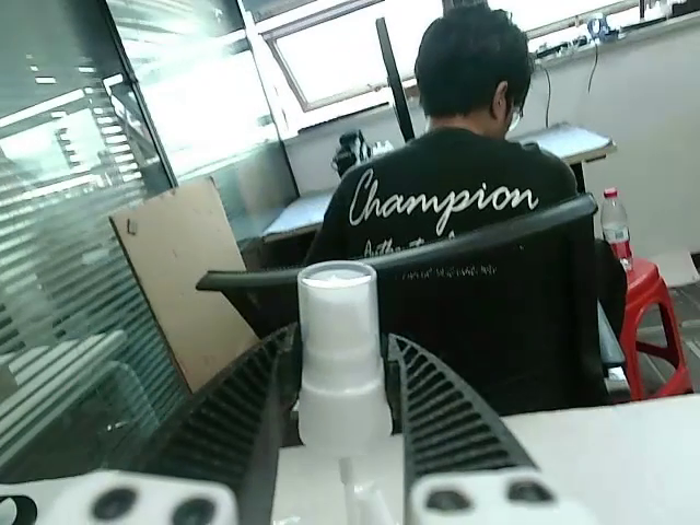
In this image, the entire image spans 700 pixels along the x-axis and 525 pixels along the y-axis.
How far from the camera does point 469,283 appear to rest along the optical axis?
0.56 meters

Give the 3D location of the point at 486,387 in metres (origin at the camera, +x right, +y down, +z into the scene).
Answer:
(0.175, 0.176, 0.697)

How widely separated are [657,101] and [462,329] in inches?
65.40

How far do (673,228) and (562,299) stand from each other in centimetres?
165.5

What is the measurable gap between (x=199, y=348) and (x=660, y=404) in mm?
1011

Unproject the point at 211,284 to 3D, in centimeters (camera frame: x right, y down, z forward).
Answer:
(-18.1, 2.6, 59.4)

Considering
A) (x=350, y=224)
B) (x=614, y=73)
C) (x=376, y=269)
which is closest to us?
(x=376, y=269)

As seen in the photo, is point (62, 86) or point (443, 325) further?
point (62, 86)

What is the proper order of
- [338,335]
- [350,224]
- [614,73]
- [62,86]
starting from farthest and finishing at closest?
[614,73] → [62,86] → [350,224] → [338,335]

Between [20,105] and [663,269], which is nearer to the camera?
[20,105]

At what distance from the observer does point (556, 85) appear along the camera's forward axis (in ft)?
6.01

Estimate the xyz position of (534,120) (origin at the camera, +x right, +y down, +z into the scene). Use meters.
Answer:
(0.655, -0.540, 1.882)

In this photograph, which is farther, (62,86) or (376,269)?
(62,86)

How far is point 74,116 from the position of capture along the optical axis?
105.6cm

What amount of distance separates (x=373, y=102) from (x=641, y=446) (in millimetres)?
1914

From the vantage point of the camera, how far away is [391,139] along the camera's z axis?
2.11 metres

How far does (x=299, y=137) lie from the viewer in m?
2.17

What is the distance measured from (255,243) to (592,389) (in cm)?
122.2

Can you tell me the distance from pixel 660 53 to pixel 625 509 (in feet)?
6.10

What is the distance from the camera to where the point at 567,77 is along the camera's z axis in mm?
1817

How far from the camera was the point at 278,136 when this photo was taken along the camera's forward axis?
2.04m

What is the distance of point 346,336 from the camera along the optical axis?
12.4 centimetres

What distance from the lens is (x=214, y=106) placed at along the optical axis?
1.59 m
